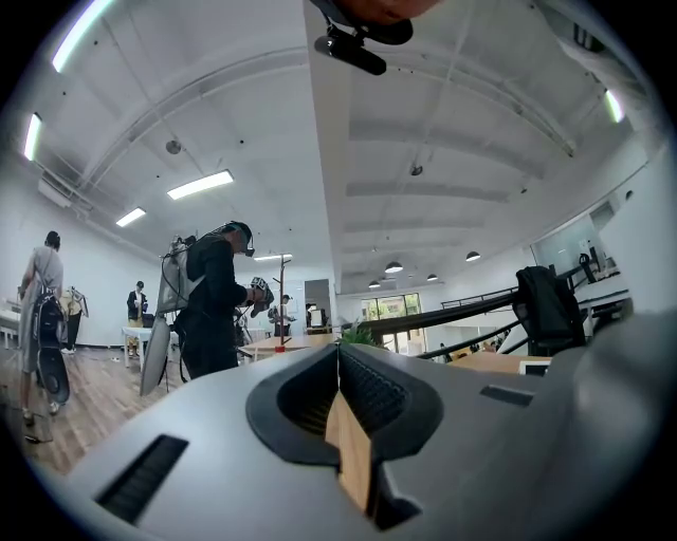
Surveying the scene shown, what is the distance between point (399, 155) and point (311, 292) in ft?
17.291

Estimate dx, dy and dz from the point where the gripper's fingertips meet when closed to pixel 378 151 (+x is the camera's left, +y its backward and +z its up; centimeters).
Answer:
(-71.4, -244.1, 224.2)

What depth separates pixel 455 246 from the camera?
6597mm

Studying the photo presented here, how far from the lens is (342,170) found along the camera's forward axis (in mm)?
1218

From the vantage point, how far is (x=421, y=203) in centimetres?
404.0

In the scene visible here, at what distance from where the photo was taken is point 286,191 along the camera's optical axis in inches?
134.17

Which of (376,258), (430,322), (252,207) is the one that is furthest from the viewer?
(376,258)

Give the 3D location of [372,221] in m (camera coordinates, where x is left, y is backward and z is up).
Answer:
(-1.044, -4.826, 1.483)

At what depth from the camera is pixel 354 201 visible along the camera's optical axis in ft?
12.777

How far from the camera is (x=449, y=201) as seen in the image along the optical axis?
12.820 ft

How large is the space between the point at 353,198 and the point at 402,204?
142.2 cm

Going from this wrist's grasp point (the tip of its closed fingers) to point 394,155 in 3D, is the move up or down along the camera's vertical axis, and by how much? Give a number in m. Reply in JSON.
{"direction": "up", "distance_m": 2.242}

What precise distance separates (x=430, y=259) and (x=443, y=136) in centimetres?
639.3

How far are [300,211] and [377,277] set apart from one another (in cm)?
531.4

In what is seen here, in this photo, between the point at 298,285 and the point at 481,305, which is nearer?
the point at 481,305

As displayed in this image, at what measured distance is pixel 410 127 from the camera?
2.006 metres

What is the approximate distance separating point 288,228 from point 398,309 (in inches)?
248.97

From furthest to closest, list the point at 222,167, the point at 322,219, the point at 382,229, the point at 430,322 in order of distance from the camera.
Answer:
1. the point at 382,229
2. the point at 322,219
3. the point at 222,167
4. the point at 430,322

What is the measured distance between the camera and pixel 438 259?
7.386 meters

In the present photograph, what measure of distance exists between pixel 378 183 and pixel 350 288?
5662mm

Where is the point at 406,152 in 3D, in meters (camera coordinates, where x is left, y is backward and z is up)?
(-1.290, -2.542, 2.233)

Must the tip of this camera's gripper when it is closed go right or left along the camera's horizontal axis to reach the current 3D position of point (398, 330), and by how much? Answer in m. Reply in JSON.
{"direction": "right", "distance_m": 0.336}

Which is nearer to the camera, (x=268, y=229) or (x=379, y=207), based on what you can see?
(x=379, y=207)

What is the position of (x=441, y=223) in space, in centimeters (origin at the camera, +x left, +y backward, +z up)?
(-364.9, -504.4, 162.0)

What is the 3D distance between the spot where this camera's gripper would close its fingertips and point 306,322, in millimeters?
6081

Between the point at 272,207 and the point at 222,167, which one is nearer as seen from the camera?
the point at 222,167

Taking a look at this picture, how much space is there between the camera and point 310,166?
9.276 feet
